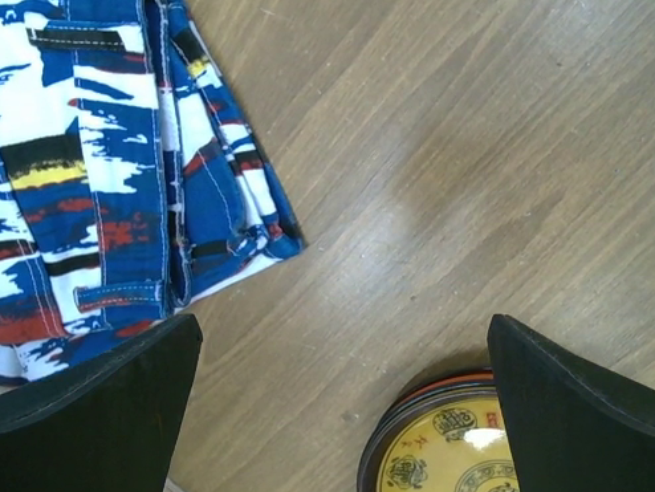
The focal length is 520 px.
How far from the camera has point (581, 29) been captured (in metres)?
0.226

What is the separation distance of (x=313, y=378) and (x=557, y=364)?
9.04 inches

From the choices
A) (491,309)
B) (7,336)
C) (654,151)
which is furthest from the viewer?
(7,336)

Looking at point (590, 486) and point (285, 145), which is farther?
point (285, 145)

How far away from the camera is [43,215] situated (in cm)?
29.5

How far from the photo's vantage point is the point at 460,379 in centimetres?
25.3

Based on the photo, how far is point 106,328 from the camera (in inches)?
12.07

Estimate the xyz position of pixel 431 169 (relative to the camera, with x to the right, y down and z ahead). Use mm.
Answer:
(53, -39, 262)

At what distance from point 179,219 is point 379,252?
0.116 m

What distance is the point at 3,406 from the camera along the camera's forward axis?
0.086 metres

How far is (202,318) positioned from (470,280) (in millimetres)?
168

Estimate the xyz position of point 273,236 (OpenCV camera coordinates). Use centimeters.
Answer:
(-2.9, -0.5, 28.6)

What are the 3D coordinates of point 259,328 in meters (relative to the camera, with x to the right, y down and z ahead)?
(-0.041, 0.050, 0.319)

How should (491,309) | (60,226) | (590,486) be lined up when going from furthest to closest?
(60,226) → (491,309) → (590,486)

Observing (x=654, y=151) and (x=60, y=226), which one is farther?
(x=60, y=226)

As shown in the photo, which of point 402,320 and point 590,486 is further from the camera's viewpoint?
point 402,320

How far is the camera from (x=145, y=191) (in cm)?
29.0

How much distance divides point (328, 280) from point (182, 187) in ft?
0.321

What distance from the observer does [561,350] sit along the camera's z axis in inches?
4.23

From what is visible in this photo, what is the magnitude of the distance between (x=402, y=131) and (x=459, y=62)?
1.67 inches

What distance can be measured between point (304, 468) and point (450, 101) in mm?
242

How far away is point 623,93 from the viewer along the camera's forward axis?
226 millimetres

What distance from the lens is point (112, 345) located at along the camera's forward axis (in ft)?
1.125
